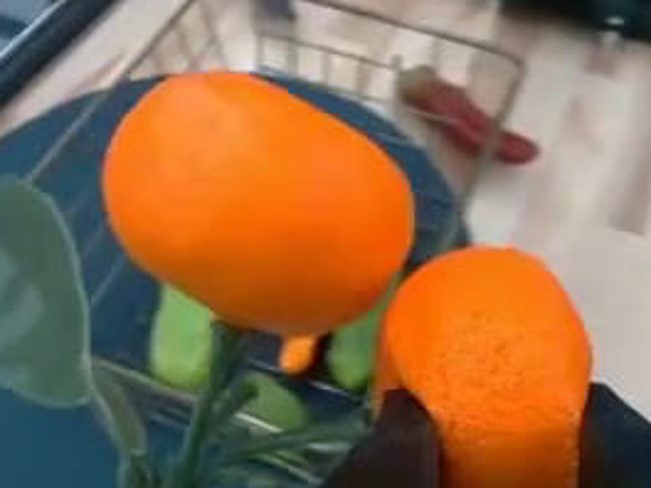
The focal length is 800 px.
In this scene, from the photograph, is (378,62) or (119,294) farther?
(378,62)

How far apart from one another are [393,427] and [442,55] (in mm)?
627

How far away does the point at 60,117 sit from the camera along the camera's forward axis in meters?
0.65

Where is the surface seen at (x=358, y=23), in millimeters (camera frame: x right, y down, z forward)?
(31, -193, 715)

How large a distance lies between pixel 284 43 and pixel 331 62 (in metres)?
0.05

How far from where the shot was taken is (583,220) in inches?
22.34

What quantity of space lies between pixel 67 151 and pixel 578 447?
0.58m

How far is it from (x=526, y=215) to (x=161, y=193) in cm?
50.0

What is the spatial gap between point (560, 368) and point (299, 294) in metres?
0.04

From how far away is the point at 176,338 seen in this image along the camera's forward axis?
1.557ft

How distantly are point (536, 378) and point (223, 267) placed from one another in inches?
1.65

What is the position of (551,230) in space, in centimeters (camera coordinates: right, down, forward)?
(16.3, -1.0, 56.2)

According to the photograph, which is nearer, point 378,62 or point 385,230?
point 385,230

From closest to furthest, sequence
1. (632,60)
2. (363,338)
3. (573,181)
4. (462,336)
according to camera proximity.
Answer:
1. (462,336)
2. (363,338)
3. (573,181)
4. (632,60)

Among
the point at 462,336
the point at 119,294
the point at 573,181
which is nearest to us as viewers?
the point at 462,336

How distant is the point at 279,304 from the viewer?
0.363 ft

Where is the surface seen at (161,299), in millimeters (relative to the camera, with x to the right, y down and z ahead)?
(-106, 37, 538)

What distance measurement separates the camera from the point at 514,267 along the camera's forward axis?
10.6 centimetres

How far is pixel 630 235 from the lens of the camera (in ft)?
1.83

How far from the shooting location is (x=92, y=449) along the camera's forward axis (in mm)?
474

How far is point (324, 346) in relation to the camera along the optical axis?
19.55 inches

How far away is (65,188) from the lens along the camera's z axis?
0.60 metres

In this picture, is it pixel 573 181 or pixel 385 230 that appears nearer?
pixel 385 230
